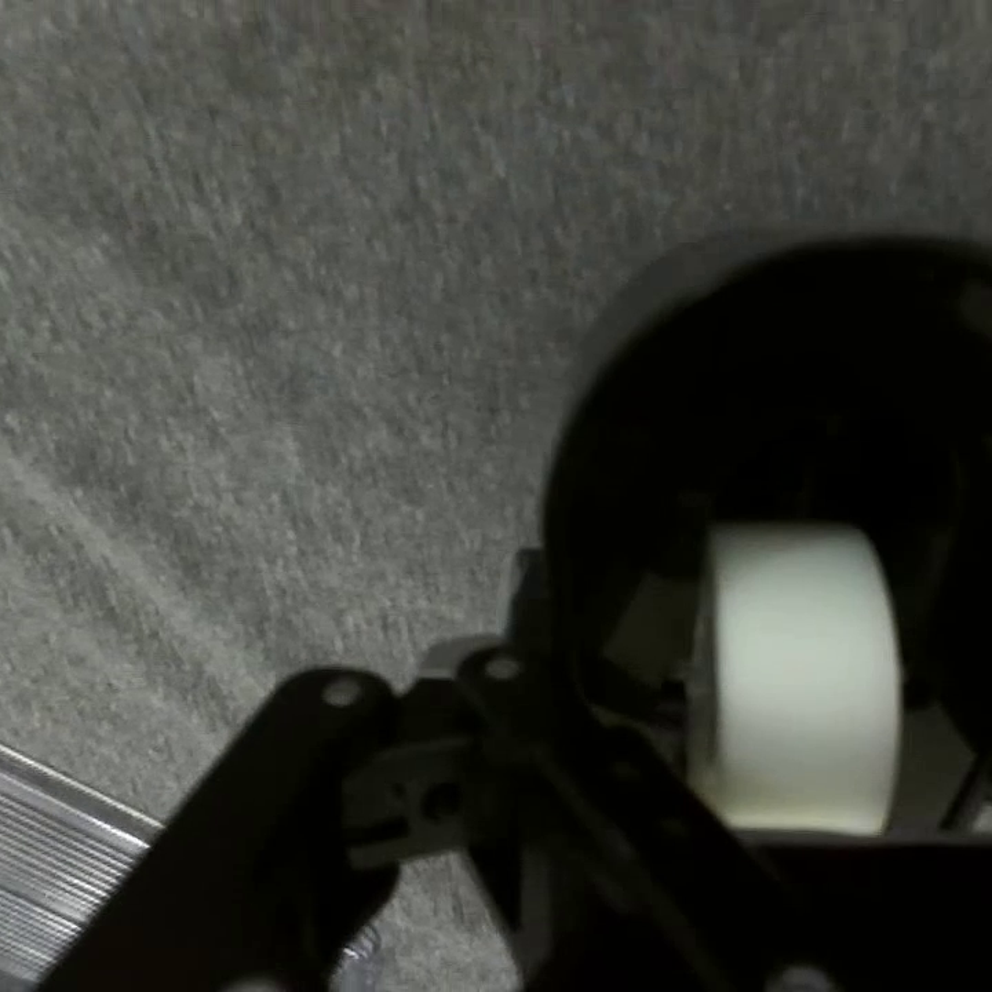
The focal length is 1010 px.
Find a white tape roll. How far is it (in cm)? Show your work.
Location: (791, 759)
Edges: (709, 673), (900, 682)
Size in pixels = sqrt((900 - 709)^2 + (682 - 673)^2) = 191 px
Real size: about 2.4 cm
Depth = focal length * real size / size in pixels = 1010 * 2.4 / 191 = 12.7 cm
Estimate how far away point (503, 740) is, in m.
0.108
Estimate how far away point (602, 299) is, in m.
0.198
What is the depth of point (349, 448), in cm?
21.8
